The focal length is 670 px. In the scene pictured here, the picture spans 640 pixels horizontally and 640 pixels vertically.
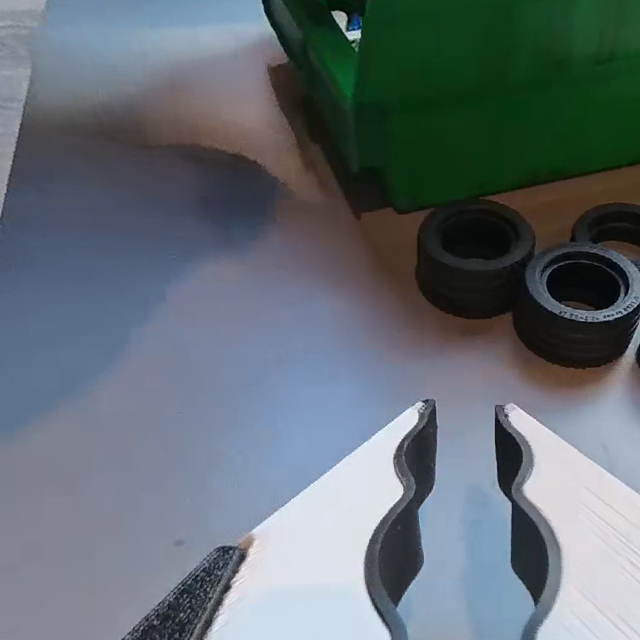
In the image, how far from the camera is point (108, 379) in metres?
0.250

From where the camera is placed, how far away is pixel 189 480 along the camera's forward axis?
0.700 ft

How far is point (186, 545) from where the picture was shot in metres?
0.197

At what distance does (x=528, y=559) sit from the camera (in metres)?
0.095

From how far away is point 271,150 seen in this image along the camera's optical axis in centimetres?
34.5

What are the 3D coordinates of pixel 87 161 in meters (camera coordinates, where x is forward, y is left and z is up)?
(0.350, 0.096, 0.061)

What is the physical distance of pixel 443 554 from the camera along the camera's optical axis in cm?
18.1

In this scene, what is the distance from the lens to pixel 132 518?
0.206 m

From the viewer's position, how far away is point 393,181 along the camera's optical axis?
0.941ft

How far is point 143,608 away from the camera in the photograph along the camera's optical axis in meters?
0.184
